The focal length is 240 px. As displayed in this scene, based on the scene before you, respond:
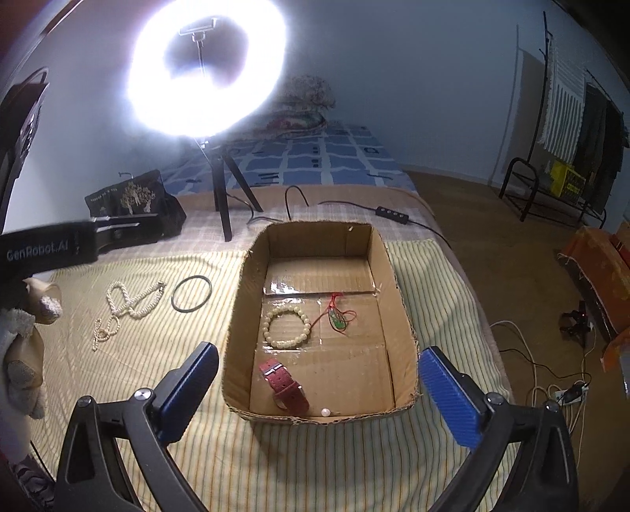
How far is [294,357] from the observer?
0.26m

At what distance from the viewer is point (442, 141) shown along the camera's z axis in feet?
4.66

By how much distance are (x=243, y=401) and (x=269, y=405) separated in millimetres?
29

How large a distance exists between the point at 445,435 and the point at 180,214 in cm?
59.8

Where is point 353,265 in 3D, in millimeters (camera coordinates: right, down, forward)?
(56, -13, 366)

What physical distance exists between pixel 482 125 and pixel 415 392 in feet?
6.59

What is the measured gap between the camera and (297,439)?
200mm

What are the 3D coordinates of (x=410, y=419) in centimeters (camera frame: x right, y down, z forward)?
(10.0, 15.5, 21.0)

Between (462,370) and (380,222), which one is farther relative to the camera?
(380,222)

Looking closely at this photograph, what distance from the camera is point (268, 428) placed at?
0.685ft

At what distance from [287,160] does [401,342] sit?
2.496 feet

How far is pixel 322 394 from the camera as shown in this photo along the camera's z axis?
23.1cm

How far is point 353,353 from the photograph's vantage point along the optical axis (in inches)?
10.40

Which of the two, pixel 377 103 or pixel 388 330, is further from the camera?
pixel 377 103

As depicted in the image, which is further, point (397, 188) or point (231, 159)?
point (397, 188)

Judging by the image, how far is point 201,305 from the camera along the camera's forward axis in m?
0.32

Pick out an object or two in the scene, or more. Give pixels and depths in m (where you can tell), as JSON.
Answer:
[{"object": "small white bead", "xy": [324, 412], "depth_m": 0.214}, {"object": "sleeve", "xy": [20, 355]}, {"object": "black bag", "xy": [130, 197], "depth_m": 0.372}, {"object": "red watch strap", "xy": [284, 384], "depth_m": 0.186}, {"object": "lit ring light", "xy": [205, 75]}, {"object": "pearl necklace", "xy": [130, 303]}]

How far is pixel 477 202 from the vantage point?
52.20 inches
